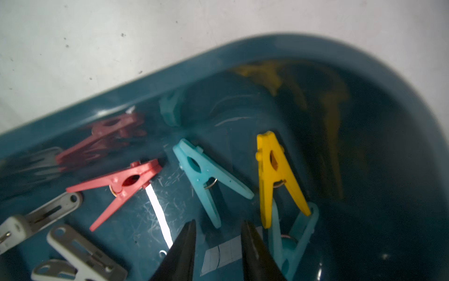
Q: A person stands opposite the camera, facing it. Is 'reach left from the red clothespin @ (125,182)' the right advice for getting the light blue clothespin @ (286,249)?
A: Yes.
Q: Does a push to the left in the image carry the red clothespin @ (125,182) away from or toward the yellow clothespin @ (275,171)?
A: Away from.
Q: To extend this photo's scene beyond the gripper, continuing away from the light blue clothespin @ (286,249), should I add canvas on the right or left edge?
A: Left.
